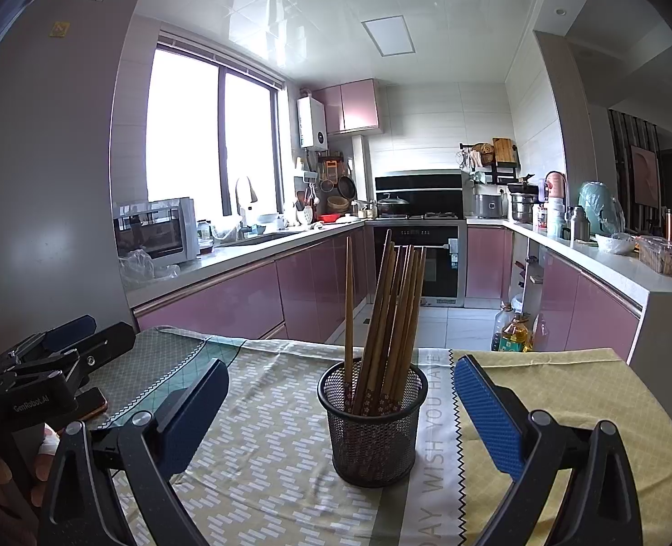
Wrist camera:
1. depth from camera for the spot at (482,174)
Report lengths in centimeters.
234.9
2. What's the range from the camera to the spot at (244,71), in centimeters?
172.0
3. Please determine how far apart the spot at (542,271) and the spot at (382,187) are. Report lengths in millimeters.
1836
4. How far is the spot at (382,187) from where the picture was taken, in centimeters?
275.7
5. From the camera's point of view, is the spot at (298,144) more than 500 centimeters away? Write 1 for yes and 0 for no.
0
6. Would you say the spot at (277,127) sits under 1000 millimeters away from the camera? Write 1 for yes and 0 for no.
0
